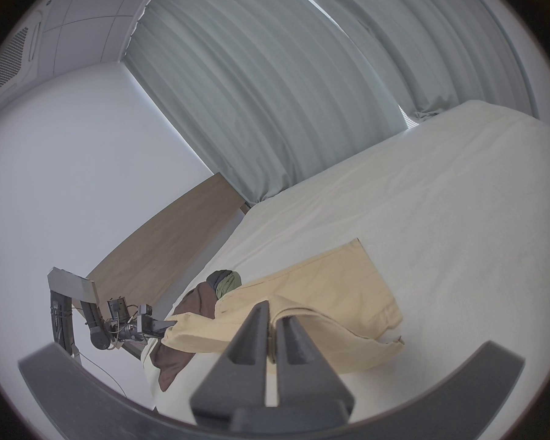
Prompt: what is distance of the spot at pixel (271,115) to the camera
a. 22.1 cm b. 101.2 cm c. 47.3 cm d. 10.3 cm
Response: b. 101.2 cm

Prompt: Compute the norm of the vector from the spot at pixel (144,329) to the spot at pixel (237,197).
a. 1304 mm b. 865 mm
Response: a. 1304 mm

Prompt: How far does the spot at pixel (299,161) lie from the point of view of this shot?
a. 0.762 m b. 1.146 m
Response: b. 1.146 m

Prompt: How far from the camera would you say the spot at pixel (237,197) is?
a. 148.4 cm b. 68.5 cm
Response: a. 148.4 cm

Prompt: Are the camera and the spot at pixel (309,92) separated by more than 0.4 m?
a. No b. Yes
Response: b. Yes

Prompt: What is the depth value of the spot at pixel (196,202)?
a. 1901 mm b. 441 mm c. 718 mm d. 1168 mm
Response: d. 1168 mm

